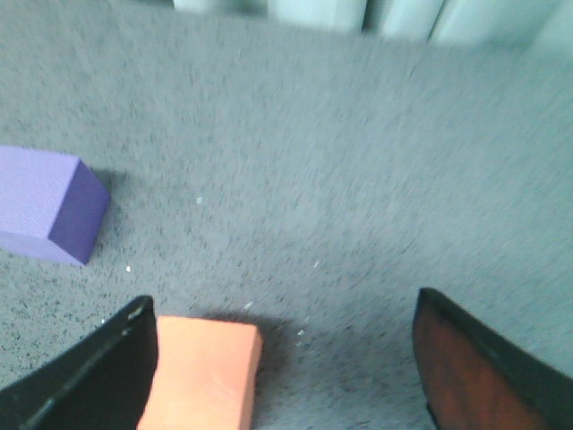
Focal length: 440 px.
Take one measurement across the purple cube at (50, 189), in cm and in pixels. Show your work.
True size ~ 8.0 cm
Opposite edges: (40, 257), (57, 152)
Apparent size = sqrt((57 - 40)**2 + (257 - 152)**2) = 106 px
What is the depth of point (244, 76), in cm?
41.4
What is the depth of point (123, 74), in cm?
41.5
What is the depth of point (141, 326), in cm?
9.9
